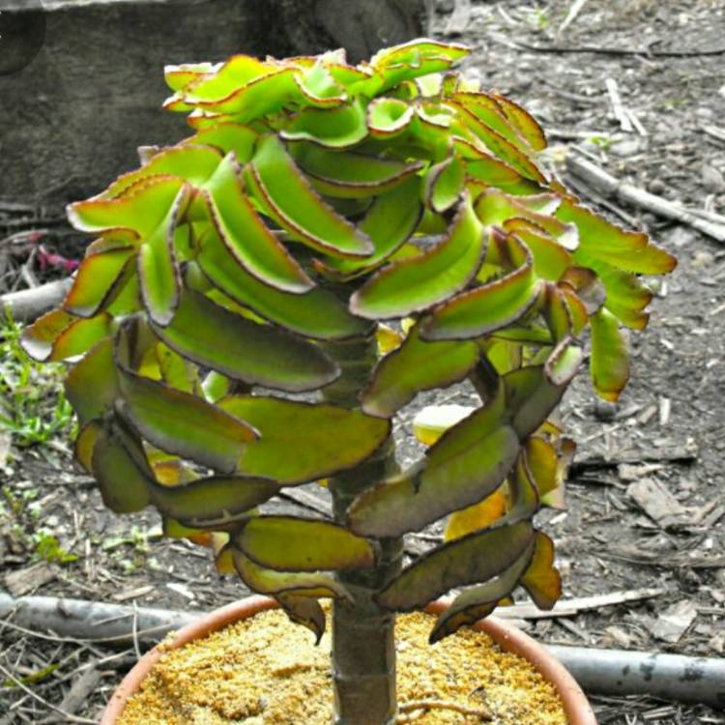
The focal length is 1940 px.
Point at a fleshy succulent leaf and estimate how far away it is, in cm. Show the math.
Location: (245, 346)
Edges: (154, 327), (333, 379)
Size in pixels = sqrt((333 - 154)**2 + (379 - 327)**2) = 186 px
Actual size ~ 12.0 cm
Depth = focal length * actual size / size in pixels = 1940 * 12.0 / 186 = 125.2 cm
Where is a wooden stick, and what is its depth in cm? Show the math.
Location: (577, 604)
Edges: (498, 616), (666, 593)
Size in pixels = sqrt((666 - 498)**2 + (616 - 593)**2) = 170 px
Actual size ~ 17.3 cm
Depth = focal length * actual size / size in pixels = 1940 * 17.3 / 170 = 197.4 cm
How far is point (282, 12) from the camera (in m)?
2.493
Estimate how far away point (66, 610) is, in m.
1.927
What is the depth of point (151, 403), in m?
1.247
